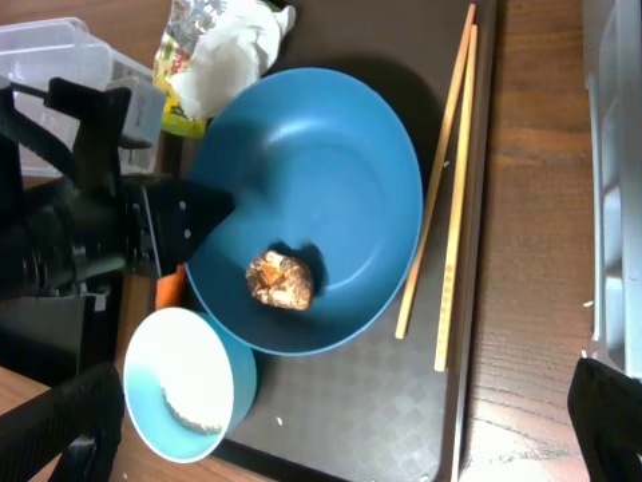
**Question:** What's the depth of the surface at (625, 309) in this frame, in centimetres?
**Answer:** 16.7 cm

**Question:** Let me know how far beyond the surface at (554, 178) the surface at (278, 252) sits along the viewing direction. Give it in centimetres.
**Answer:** 9.1 cm

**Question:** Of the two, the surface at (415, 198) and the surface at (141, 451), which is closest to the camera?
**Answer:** the surface at (415, 198)

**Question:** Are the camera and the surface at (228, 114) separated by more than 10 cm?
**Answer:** yes

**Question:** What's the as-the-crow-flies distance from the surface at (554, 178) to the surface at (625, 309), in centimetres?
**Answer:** 12.7 cm

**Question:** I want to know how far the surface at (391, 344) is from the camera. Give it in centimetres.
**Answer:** 31.5 cm

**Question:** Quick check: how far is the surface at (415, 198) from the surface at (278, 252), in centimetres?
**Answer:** 13.3 cm

